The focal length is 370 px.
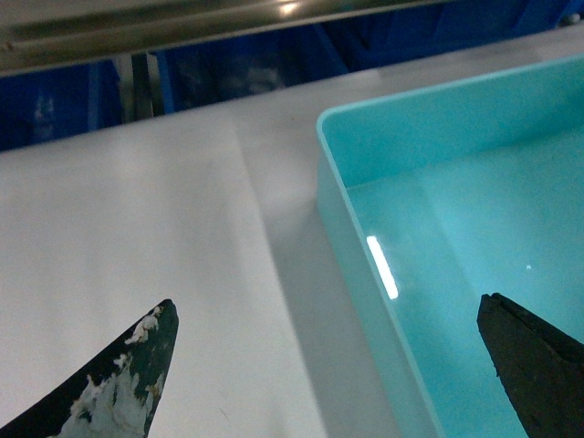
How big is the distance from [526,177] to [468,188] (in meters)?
0.059

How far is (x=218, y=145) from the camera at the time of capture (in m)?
0.316

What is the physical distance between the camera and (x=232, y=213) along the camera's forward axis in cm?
29.1

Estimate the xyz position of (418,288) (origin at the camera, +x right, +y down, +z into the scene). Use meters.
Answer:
(0.088, 0.045, 0.275)

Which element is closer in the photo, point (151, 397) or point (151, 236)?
point (151, 397)

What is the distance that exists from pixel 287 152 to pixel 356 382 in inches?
7.42

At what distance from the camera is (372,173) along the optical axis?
11.68 inches

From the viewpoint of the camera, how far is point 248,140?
1.047 ft

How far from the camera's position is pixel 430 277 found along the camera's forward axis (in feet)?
0.915

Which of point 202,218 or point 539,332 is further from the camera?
point 202,218

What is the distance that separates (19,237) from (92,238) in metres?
0.053

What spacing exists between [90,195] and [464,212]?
30.1 cm

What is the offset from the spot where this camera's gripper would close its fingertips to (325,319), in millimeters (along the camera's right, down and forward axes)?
(9, 42, 161)

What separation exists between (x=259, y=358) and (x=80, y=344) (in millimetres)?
119

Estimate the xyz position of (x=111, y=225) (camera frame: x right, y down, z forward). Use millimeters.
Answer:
(-144, -2, 280)

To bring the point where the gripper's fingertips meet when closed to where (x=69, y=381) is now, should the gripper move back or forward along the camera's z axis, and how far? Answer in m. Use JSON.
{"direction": "back", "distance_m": 0.031}

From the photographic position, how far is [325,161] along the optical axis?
8.11 inches

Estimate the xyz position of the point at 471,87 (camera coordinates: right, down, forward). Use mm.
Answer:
(108, -89, 231)

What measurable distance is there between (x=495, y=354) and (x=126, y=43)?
0.276 meters

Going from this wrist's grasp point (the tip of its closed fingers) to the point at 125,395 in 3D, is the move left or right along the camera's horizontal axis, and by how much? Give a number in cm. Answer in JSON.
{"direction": "left", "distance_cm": 4.4}

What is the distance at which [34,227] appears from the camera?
0.904 ft

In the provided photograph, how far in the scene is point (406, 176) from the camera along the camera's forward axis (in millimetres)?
312

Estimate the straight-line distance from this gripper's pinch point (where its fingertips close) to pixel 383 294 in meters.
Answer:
0.071

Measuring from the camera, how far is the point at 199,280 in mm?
268

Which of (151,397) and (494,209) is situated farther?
(494,209)
